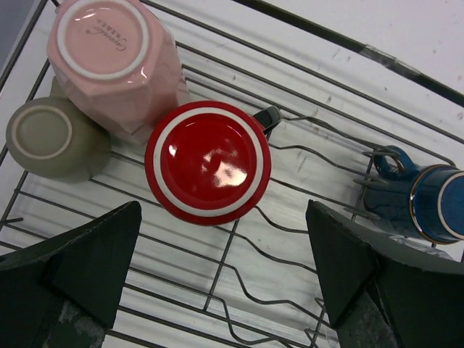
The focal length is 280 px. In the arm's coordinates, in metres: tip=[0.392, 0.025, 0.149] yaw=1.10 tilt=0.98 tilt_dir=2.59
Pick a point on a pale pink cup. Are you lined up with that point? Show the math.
Pale pink cup: pixel (113, 56)
Going straight down, the gripper lands at: (217, 221)
Gap right in the picture: about -0.058 m
Gap up in the picture: about 0.088 m
Picture right, in the arm's axes = (cos(yaw), sin(yaw)) = (cos(1.10), sin(1.10)) = (0.454, 0.891)
Picture up, in the arm's axes = (-sin(yaw), cos(yaw)) = (-0.891, 0.454)
Move = gap right * picture right + gap up * picture up = -0.058 * (0.454, 0.891) + 0.088 * (-0.891, 0.454) = (-0.105, -0.012) m
Goal = tip + move = (0.392, 0.025) + (-0.105, -0.012) = (0.287, 0.013) m
Distance to move = sqrt((-0.105)^2 + (-0.012)^2) = 0.106 m
Lined up (within 0.02 m)? 0.106 >= 0.02, so no
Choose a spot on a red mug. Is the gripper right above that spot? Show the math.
Red mug: pixel (208, 152)
Going straight down, the gripper lands at: (217, 221)
Gap right in the picture: about -0.006 m
Gap up in the picture: about 0.043 m
Picture right, in the arm's axes = (cos(yaw), sin(yaw)) = (cos(1.10), sin(1.10)) = (0.454, 0.891)
Picture up, in the arm's axes = (-sin(yaw), cos(yaw)) = (-0.891, 0.454)
Move = gap right * picture right + gap up * picture up = -0.006 * (0.454, 0.891) + 0.043 * (-0.891, 0.454) = (-0.041, 0.014) m
Goal = tip + move = (0.392, 0.025) + (-0.041, 0.014) = (0.351, 0.039) m
Distance to move = sqrt((-0.041)^2 + 0.014^2) = 0.043 m
Lined up (within 0.02 m)? 0.043 >= 0.02, so no
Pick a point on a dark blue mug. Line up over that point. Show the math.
Dark blue mug: pixel (417, 201)
Going straight down, the gripper lands at: (217, 221)
Gap right in the picture: about 0.154 m
Gap up in the picture: about 0.015 m
Picture right, in the arm's axes = (cos(yaw), sin(yaw)) = (cos(1.10), sin(1.10)) = (0.454, 0.891)
Picture up, in the arm's axes = (-sin(yaw), cos(yaw)) = (-0.891, 0.454)
Move = gap right * picture right + gap up * picture up = 0.154 * (0.454, 0.891) + 0.015 * (-0.891, 0.454) = (0.057, 0.144) m
Goal = tip + move = (0.392, 0.025) + (0.057, 0.144) = (0.449, 0.169) m
Distance to move = sqrt(0.057^2 + 0.144^2) = 0.155 m
Already lined up (within 0.02 m)? 0.155 >= 0.02, so no
